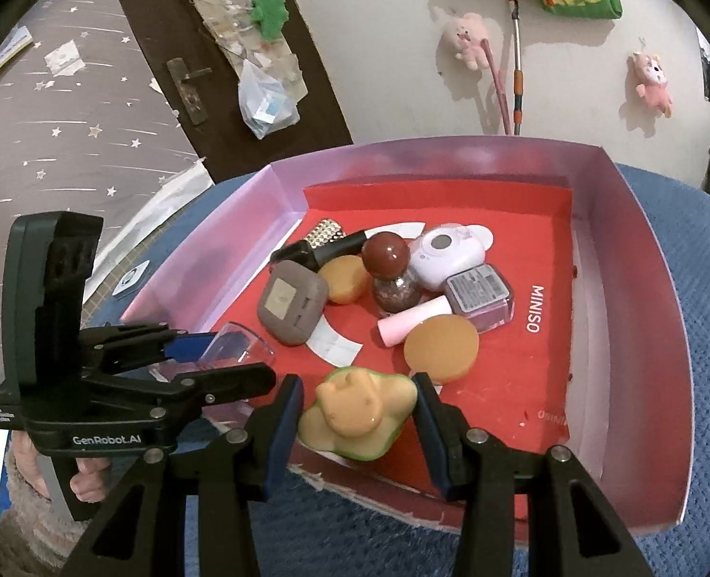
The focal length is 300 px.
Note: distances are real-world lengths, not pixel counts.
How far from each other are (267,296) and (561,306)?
0.627ft

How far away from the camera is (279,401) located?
9.4cm

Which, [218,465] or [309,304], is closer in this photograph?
[218,465]

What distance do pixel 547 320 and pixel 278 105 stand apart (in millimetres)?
1009

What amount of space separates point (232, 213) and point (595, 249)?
31.5cm

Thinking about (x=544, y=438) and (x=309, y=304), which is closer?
(x=544, y=438)

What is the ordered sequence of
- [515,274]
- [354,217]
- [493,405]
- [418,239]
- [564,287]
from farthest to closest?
[354,217]
[418,239]
[515,274]
[564,287]
[493,405]

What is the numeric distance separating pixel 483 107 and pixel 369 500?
1342 millimetres

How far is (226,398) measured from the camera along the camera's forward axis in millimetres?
128

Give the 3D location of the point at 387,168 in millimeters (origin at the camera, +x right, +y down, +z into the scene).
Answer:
(28, -105, 240)

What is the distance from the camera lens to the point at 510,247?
0.186 meters

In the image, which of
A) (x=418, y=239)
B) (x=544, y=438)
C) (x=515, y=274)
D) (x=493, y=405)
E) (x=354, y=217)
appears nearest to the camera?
(x=544, y=438)

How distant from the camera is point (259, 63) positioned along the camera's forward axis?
0.791m

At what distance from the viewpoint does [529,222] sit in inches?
7.55

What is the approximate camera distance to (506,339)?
5.65 inches

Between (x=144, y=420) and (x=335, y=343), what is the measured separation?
0.403 feet

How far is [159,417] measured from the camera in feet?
0.279

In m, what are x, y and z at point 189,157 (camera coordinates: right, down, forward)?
(-0.469, -0.382, 0.679)

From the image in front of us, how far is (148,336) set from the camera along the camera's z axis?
0.155 meters

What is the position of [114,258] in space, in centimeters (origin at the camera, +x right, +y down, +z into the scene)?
(-60.4, -8.6, 55.3)

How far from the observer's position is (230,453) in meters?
0.065

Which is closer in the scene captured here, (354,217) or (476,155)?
(476,155)

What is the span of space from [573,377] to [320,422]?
0.125m
